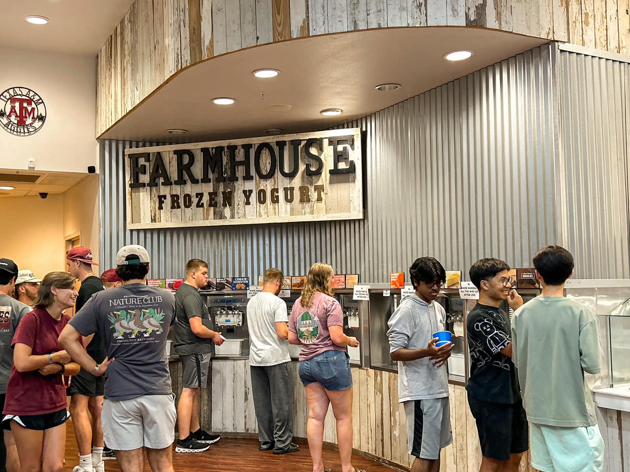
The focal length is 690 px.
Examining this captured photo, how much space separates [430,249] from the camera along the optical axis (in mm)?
5633

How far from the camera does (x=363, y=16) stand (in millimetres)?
4220

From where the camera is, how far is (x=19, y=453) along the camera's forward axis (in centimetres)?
350

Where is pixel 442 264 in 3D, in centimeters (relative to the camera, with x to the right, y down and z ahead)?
(101, 22, 555)

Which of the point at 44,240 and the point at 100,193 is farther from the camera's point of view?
the point at 44,240

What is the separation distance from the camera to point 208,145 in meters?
6.94

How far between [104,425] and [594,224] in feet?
10.7

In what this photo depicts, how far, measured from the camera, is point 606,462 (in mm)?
4159

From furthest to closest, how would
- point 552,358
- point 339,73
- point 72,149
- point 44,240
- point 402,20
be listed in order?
point 44,240 → point 72,149 → point 339,73 → point 402,20 → point 552,358

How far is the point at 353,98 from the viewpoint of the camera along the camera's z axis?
231 inches

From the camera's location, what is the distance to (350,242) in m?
6.67

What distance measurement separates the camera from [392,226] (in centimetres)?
610

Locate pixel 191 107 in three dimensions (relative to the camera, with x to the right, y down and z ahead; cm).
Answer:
(-108, -112, 595)

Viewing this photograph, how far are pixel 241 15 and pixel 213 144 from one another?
2555 mm

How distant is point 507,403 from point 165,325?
1879 millimetres

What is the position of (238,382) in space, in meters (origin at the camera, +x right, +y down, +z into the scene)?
(-0.73, 1.40, 6.53)

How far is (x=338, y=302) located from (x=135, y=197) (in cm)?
265

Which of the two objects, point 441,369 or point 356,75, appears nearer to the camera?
point 441,369

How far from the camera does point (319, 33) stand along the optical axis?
4.28m

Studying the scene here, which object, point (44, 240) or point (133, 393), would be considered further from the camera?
point (44, 240)

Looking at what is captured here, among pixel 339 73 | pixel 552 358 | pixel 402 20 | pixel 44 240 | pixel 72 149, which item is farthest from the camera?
pixel 44 240

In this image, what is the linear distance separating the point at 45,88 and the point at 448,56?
4195 millimetres

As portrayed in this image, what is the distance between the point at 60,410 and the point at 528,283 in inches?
113
